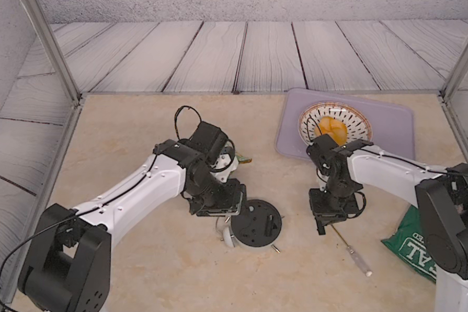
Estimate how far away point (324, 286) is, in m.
0.861
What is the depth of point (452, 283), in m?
0.563
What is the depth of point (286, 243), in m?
0.926
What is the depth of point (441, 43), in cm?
113.5
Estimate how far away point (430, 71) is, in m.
1.217
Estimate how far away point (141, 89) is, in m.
1.263
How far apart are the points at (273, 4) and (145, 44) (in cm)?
38.0
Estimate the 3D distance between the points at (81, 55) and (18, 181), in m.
0.402
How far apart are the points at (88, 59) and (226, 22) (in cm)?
43.3
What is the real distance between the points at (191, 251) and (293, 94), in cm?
57.8
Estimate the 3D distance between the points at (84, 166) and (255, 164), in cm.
46.8
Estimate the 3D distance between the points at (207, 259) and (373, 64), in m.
0.741
